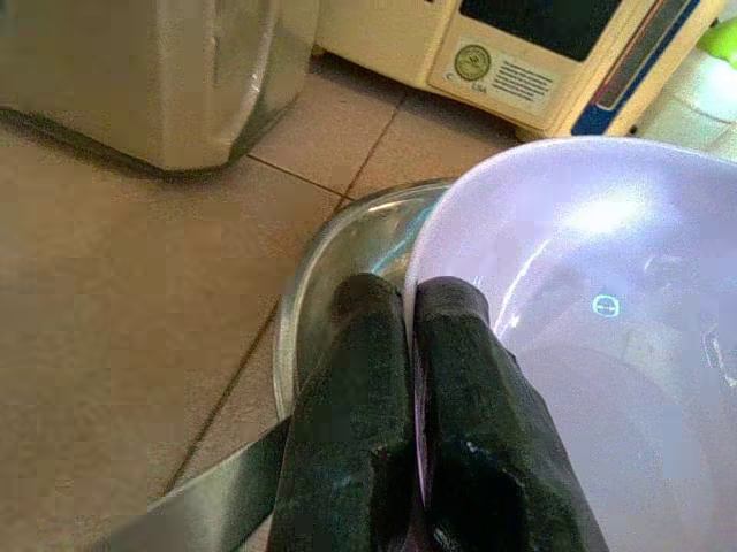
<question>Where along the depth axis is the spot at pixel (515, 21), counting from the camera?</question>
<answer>236 millimetres</answer>
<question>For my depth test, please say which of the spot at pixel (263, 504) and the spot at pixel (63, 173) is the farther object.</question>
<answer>the spot at pixel (63, 173)</answer>
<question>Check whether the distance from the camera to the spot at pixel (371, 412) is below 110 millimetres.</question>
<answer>yes</answer>
